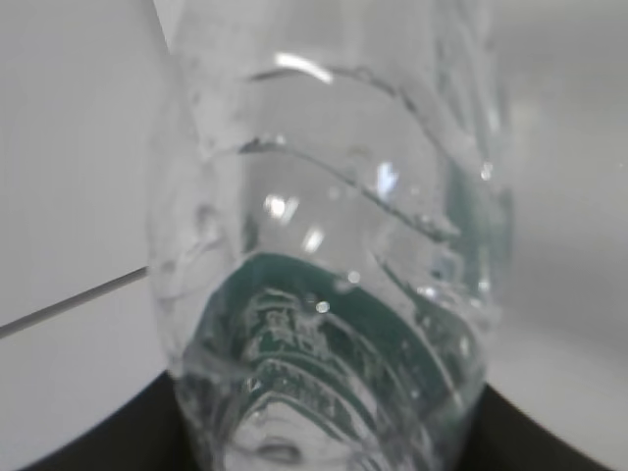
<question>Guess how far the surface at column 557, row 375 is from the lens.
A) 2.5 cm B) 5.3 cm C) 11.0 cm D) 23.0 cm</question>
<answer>D)</answer>
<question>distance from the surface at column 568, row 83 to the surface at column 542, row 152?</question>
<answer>2.9 cm</answer>
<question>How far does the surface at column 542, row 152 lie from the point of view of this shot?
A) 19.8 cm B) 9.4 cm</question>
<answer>A)</answer>
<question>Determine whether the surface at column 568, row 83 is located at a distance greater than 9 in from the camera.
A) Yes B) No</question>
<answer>B)</answer>
